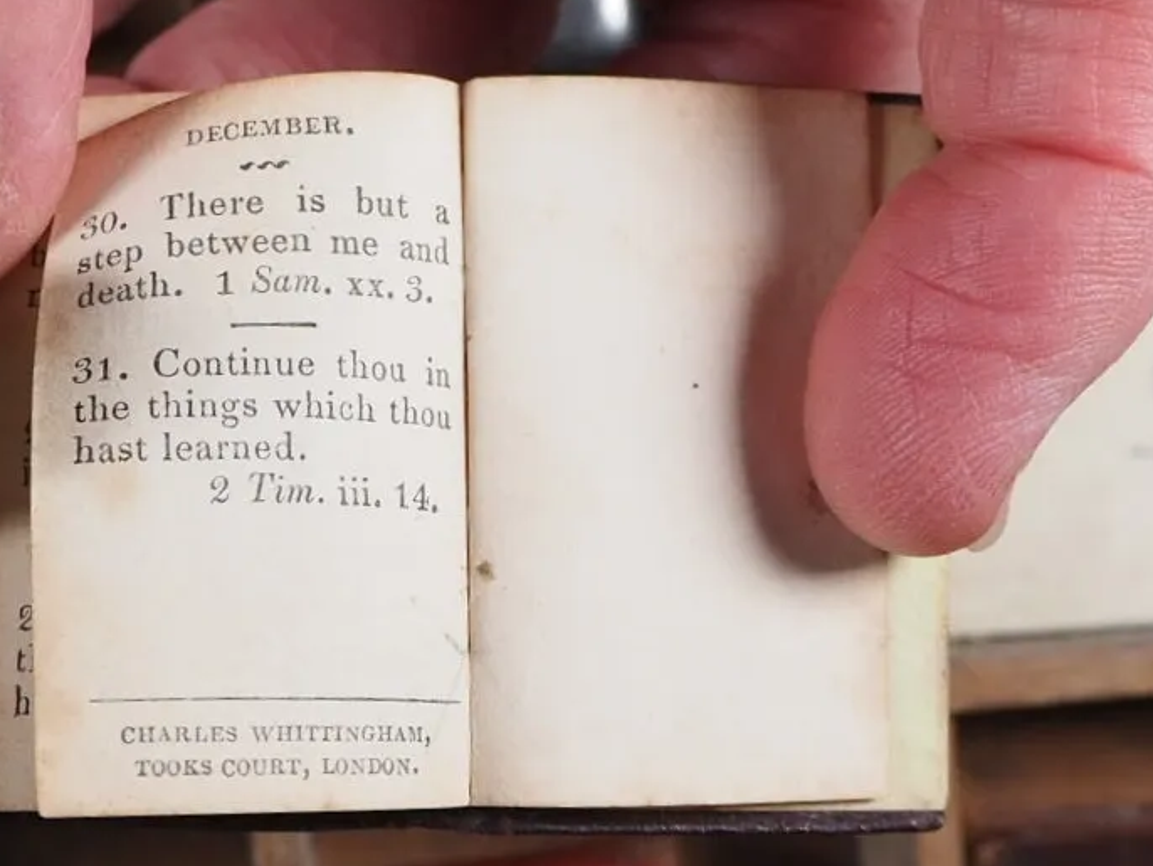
[request] Tell me how wide the book page @ (257,459) is.
[reply] 0.9 inches.
[request] Please estimate the real-world length of the book page @ (257,459), taking its longest visible dimension.
[reply] 1.5 inches.
